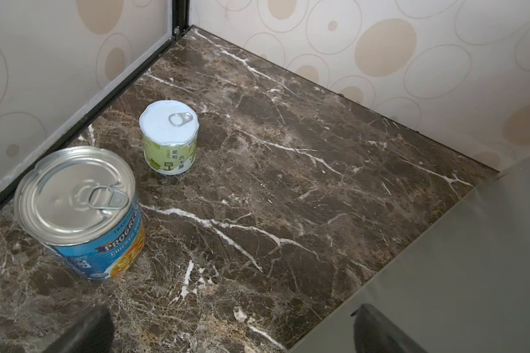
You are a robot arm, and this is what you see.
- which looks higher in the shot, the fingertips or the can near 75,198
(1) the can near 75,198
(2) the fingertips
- 1
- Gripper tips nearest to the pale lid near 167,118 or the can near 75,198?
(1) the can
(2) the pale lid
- 1
